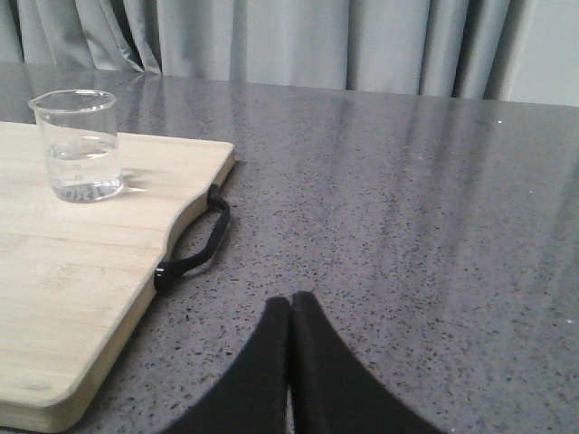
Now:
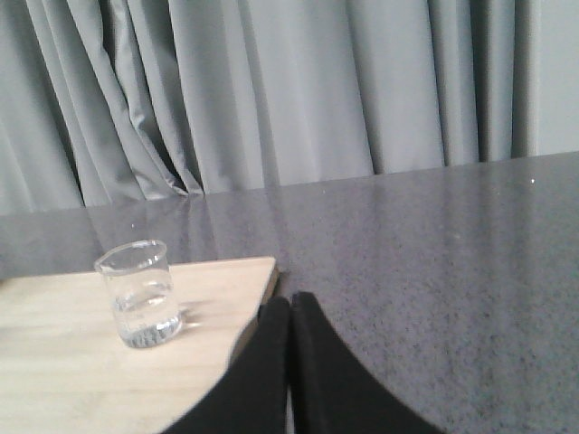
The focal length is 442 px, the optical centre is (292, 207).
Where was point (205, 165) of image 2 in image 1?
[168, 42]
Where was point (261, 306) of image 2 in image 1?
[213, 184]
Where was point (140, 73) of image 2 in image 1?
out of view
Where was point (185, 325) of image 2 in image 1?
[126, 188]
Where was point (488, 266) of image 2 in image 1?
[445, 187]
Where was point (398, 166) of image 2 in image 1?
[372, 86]
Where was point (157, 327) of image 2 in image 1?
[95, 184]
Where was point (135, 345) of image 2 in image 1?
[67, 198]
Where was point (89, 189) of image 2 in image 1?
[31, 44]
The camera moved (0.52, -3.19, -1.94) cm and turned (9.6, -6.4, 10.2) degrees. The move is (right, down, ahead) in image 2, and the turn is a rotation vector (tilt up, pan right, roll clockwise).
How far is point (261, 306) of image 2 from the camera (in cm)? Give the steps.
Same point in image 1: (213, 184)
Lens distortion: small
Without the rotation = (213, 184) rotated by (-9.6, 6.4, -10.2) degrees = (266, 268)
Shift in y = 268 − 306 = -38 px
Pixels from centre = 268 − 207 = 61 px
Depth = (focal length × move down − pixels from centre × move ahead) / shift = (442 × (-3.19) − 61 × (-1.94)) / (-38) = (-1409.98 − (-118.34)) / (-38) = -1291.64 / (-38) = 34.0 cm
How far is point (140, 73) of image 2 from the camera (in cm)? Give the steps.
Same point in image 1: out of view, so can't triangulate
Depth ≈ 70.5 cm
